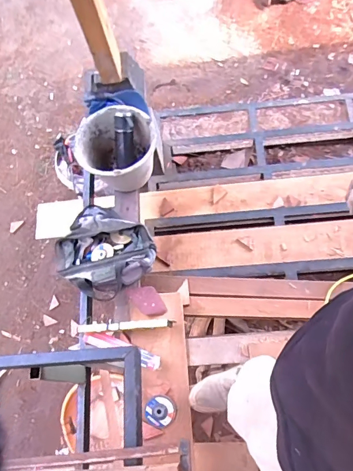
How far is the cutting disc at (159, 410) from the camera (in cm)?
122.4
